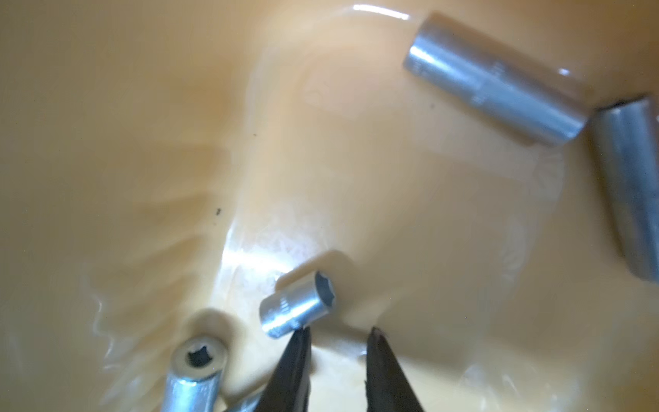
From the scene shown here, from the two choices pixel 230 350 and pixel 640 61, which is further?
pixel 230 350

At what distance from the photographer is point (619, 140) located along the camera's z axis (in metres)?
0.06

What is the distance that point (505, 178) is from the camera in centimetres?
7.5

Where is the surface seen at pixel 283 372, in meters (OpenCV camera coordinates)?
(-0.012, 0.043, 0.074)

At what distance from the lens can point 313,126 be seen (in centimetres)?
8.1

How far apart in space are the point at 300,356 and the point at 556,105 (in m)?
0.09

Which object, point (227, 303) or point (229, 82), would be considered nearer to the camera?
point (229, 82)

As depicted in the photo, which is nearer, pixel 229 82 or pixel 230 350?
pixel 229 82

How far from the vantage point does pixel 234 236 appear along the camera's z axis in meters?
0.10

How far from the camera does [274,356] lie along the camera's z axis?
0.11 metres

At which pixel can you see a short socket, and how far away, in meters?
[298,306], 0.090 meters

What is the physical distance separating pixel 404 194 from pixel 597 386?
0.273 ft

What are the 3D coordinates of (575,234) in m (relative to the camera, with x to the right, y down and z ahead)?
(0.073, 0.008, 0.075)

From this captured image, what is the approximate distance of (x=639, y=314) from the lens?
0.245 feet

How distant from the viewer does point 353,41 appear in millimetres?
73

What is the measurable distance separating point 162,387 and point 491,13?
164 millimetres

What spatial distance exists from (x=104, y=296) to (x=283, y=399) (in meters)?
0.06

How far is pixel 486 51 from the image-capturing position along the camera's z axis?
0.06 meters
